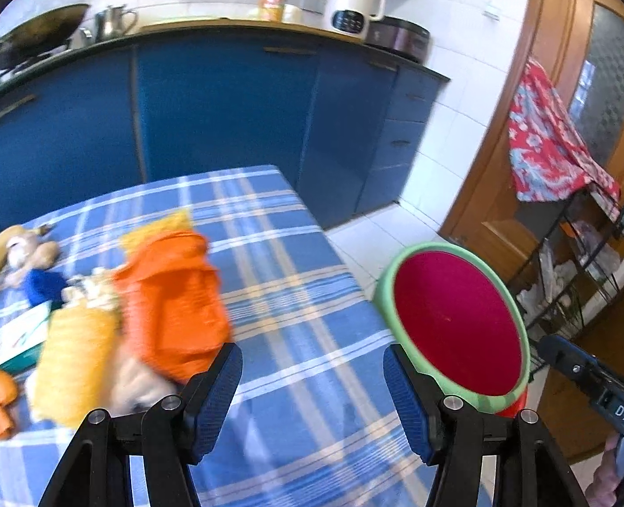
Out of the spot at pixel [447, 357] and the spot at pixel [290, 369], which one is the farther away? Reply in plain English.
=> I'd go with the spot at pixel [447, 357].
Out of the spot at pixel [363, 247] and the spot at pixel [117, 390], which one is the farther away? Reply in plain English.
=> I'd go with the spot at pixel [363, 247].
Out of the spot at pixel [423, 94] and the spot at pixel [114, 138], which one is the farther away? Reply in plain English.
=> I'd go with the spot at pixel [423, 94].
Say the depth of the spot at pixel [511, 253]. Roughly is fine. Reply in plain English.
=> The camera is 1.08 m from the spot at pixel [511, 253].
